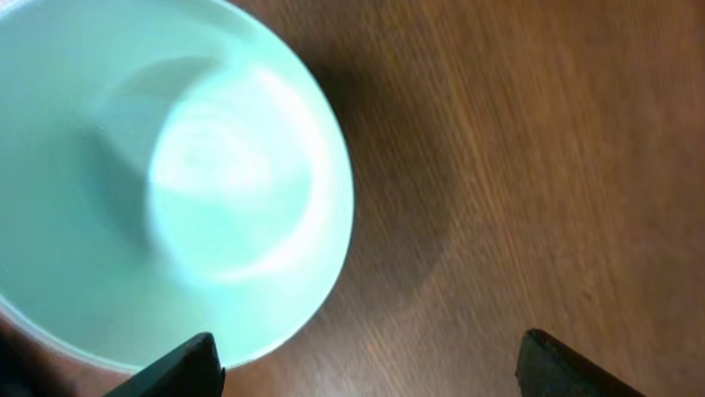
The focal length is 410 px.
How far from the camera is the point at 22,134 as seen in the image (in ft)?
0.46

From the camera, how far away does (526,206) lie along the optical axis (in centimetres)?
17.2

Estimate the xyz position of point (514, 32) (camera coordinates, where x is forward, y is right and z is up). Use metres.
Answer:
(0.155, 0.062, 0.064)

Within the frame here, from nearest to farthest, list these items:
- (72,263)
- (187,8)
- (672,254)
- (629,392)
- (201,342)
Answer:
(629,392)
(201,342)
(187,8)
(72,263)
(672,254)

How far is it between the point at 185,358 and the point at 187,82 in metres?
0.11

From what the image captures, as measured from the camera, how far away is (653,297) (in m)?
0.18

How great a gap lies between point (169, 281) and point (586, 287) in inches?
7.20

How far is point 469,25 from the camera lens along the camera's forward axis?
0.508ft

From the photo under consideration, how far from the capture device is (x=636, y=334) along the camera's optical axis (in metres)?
0.19

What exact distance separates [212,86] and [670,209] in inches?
7.81

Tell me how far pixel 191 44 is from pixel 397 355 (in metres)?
0.16

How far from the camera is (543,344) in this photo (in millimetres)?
82

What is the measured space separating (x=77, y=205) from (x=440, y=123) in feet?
0.47

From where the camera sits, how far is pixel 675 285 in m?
0.18

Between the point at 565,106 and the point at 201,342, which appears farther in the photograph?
the point at 565,106

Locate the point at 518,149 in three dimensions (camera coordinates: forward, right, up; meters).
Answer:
(0.166, 0.069, 0.020)

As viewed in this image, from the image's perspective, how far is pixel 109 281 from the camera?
6.22 inches

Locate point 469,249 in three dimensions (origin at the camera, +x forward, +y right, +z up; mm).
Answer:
(177, 51, -22)

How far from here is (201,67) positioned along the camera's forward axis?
0.509ft

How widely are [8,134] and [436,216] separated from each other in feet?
0.50

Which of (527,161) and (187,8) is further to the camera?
(527,161)

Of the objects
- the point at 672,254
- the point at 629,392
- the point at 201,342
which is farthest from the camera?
the point at 672,254

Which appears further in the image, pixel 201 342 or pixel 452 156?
pixel 452 156
